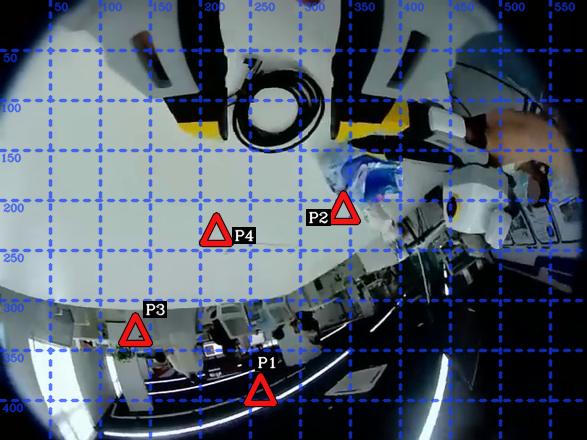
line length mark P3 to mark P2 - 308 cm.
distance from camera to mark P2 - 47 cm.
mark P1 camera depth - 404 cm.
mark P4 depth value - 36 cm.
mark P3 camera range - 185 cm.
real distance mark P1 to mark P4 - 601 cm.
